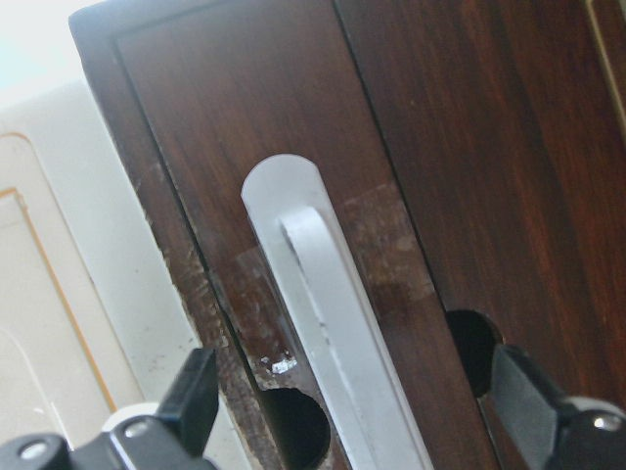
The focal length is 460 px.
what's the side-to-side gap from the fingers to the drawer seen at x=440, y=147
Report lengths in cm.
right 3.5 cm
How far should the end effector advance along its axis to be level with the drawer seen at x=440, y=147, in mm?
36 mm
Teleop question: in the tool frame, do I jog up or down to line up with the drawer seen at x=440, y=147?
up
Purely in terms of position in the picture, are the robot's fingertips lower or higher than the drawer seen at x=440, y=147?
lower
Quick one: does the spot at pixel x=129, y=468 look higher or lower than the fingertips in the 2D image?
lower
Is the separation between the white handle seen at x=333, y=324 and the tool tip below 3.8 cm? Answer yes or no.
yes
